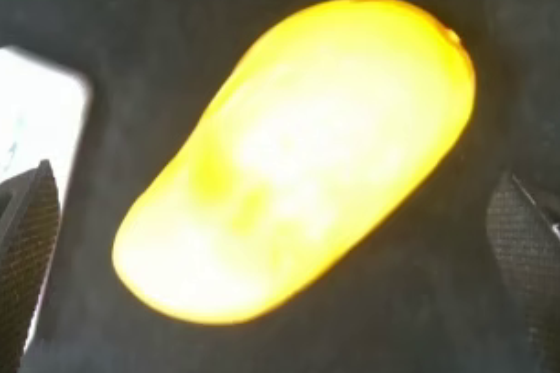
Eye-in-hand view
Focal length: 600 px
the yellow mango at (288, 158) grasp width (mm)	54
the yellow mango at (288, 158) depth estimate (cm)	14.8
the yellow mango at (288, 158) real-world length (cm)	11.6
